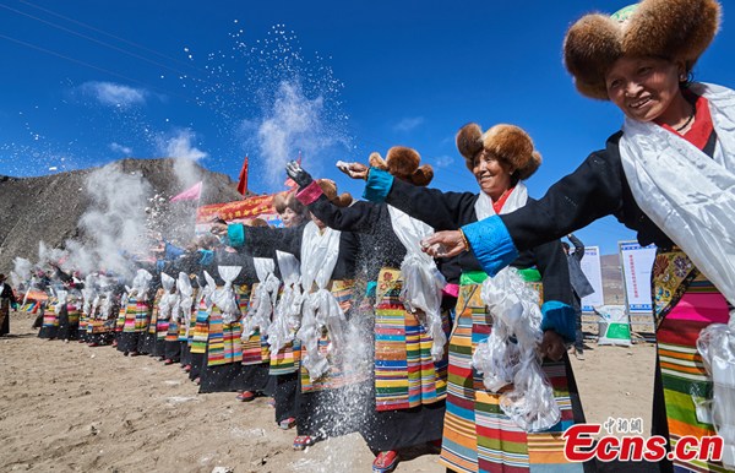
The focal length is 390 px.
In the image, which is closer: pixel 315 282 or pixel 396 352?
pixel 396 352

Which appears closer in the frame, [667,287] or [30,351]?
[667,287]

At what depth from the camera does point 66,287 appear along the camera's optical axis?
14641 mm

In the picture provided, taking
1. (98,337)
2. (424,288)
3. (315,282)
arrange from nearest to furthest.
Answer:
(424,288) < (315,282) < (98,337)

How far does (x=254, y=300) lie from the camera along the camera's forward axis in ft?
17.6

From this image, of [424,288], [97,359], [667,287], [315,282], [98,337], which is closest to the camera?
[667,287]

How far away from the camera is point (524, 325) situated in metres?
1.80

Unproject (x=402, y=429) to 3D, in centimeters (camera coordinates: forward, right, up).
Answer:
(327, 30, -163)

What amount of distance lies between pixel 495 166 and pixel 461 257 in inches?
23.9

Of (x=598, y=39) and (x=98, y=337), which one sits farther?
(x=98, y=337)

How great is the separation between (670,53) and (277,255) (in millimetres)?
4003

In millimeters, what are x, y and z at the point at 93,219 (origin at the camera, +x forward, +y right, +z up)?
(48094, -34060, 2057)

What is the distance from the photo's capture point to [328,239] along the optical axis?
384 cm

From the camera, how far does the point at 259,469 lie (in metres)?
3.31

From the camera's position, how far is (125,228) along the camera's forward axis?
35031 millimetres

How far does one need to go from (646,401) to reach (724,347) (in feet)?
17.0

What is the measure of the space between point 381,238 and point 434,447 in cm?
209

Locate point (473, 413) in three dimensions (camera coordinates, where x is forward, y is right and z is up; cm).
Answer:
(210, 57, -96)

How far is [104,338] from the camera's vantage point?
13031 mm

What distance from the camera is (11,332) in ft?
56.3

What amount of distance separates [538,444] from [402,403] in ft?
4.89

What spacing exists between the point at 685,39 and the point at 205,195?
54806 mm

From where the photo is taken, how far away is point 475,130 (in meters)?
2.49
